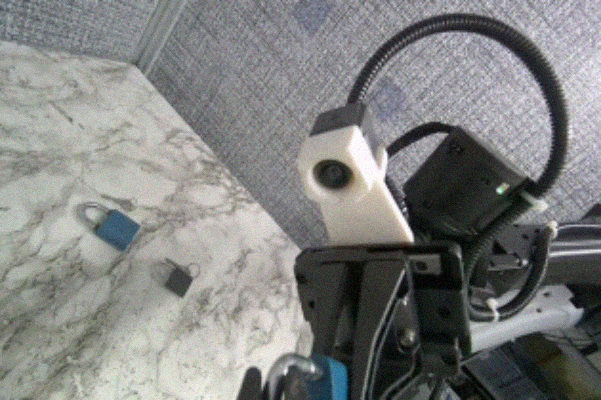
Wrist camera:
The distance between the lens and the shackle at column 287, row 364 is 0.10 metres.
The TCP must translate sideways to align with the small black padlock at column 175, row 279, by 0.12 metres left.
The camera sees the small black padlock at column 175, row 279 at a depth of 0.41 metres.
